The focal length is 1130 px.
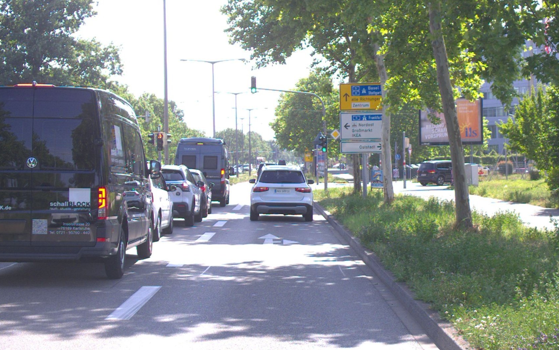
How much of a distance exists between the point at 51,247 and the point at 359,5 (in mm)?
22750

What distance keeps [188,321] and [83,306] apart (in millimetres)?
1580

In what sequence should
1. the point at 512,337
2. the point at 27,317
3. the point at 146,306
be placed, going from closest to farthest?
the point at 512,337, the point at 27,317, the point at 146,306

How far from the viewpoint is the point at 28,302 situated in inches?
506

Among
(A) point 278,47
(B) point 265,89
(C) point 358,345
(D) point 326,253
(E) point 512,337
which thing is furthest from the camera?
(B) point 265,89

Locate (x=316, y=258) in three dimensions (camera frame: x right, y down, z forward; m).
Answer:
(0.63, 1.40, 19.18)

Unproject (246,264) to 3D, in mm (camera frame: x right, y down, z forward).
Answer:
(-522, 1396, 17785)

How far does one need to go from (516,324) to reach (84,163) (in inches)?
271

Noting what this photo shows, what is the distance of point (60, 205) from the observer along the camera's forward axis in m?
14.3

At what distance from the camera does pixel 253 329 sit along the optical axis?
10.8 metres

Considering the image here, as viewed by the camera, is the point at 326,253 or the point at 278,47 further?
the point at 278,47

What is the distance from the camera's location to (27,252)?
14.3 m

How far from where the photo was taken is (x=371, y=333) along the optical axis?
10784 mm

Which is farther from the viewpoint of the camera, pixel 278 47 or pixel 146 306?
pixel 278 47

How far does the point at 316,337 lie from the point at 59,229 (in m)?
4.87

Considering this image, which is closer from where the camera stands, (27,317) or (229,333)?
(229,333)

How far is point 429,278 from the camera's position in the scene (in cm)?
1270

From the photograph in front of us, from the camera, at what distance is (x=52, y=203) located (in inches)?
564

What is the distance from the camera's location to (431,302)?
11.7 metres

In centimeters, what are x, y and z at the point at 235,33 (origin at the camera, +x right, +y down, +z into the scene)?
(-190, -615, 4972)

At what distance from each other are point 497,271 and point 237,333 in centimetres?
302

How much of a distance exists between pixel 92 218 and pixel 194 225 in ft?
48.9

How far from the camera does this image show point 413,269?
13.6m
